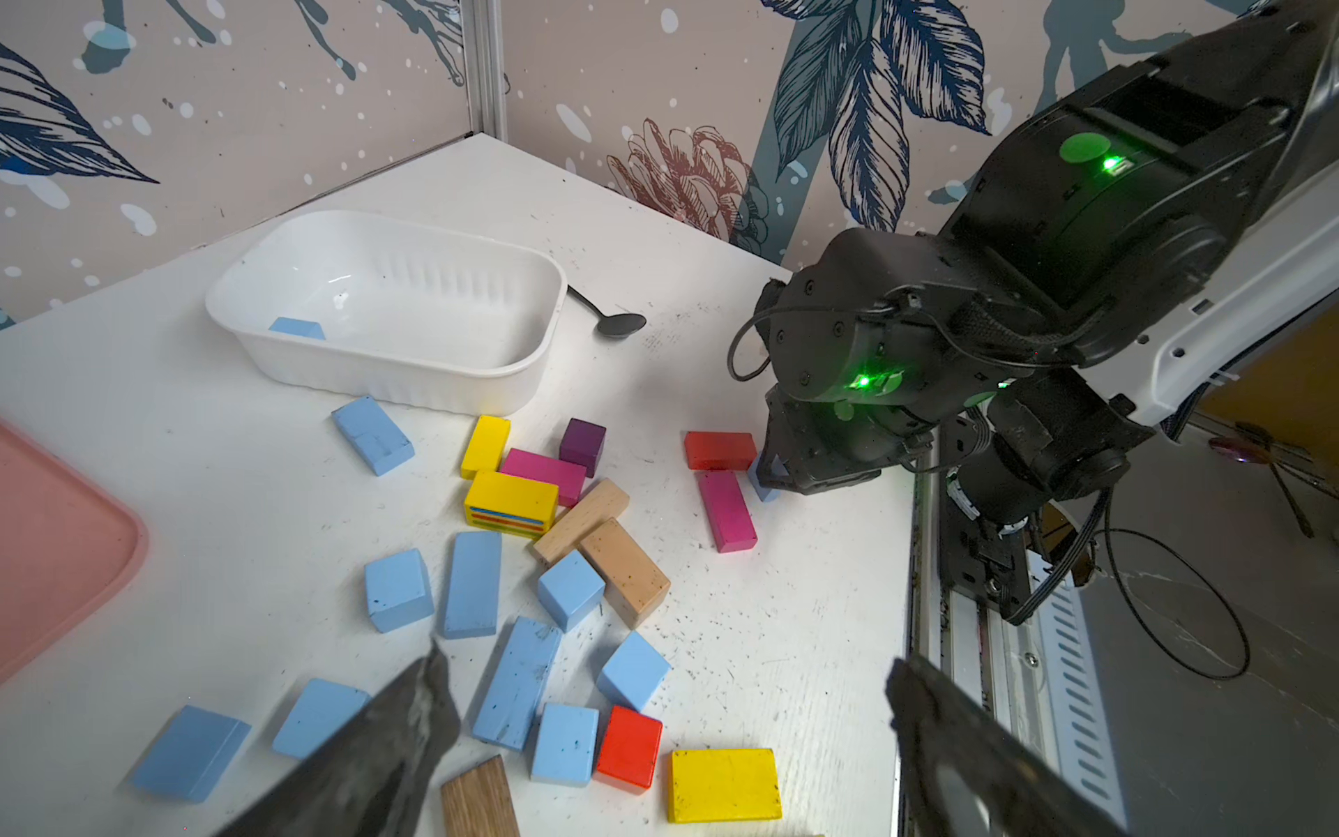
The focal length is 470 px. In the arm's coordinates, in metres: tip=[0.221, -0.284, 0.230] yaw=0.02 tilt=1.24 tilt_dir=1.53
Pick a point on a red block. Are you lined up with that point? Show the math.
Red block: at (630, 751)
Where the gripper would land if lowered straight down: (593, 810)
Error right in the picture ~ 0.014 m
Error up in the picture ~ 0.021 m
Picture right, in the arm's axes = (cos(yaw), sin(yaw)) = (cos(0.02), sin(0.02)) = (1.000, 0.020)
Picture up, in the arm's axes = (-sin(yaw), cos(yaw)) = (-0.020, 1.000)
Move = error right * picture right + error up * picture up = 0.014 * (1.000, 0.020) + 0.021 * (-0.020, 1.000) = (0.014, 0.021) m
Target = tip + move = (0.221, -0.284) + (0.014, 0.021) = (0.235, -0.263) m
Distance to move = sqrt(0.014**2 + 0.021**2) = 0.025 m
Lined up (within 0.02 m)? 0.025 >= 0.02, so no
